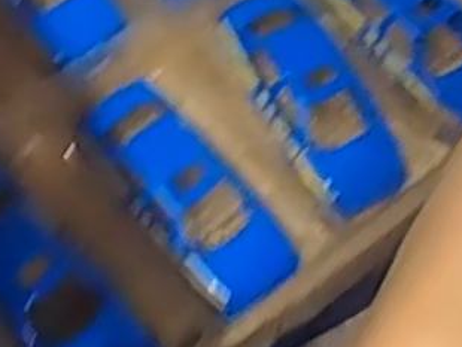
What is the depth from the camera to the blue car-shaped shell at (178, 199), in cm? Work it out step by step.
Opposite edges: (105, 94), (271, 293)
True size across the view ≈ 12.7 cm
Size in pixels = √((271 − 105)² + (293 − 94)²) = 259 px
Focal length ≈ 950 px
Depth = focal length × true size / size in pixels = 950 × 12.7 / 259 = 46.6 cm
